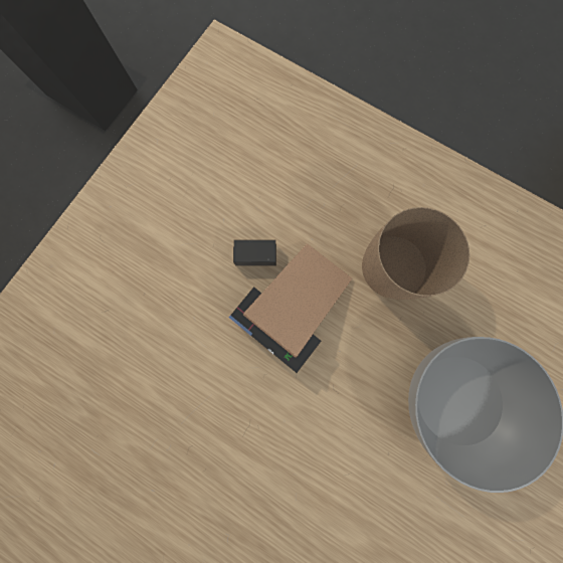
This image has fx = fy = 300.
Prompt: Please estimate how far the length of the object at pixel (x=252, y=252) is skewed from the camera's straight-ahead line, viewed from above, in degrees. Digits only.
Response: 90

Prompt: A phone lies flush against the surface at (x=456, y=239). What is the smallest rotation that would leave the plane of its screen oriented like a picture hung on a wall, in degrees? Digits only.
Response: 0

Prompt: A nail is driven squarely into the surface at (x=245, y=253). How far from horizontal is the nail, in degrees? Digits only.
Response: 90

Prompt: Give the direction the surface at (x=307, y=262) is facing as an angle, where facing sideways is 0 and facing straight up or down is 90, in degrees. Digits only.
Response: 68

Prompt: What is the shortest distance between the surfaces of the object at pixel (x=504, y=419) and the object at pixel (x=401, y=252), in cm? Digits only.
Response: 5.1

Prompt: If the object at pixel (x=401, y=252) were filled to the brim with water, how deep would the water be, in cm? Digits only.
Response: 7.7

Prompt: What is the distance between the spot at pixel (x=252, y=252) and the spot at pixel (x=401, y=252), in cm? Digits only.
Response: 18.3

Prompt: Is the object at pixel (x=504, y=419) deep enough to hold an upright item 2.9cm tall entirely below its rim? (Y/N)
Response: Y

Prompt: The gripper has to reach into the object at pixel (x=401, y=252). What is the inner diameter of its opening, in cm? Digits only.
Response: 8.7

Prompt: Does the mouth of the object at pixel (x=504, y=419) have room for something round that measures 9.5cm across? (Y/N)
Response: Y

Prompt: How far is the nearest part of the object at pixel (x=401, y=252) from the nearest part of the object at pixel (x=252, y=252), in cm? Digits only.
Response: 10.2

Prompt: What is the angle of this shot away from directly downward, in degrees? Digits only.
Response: 9

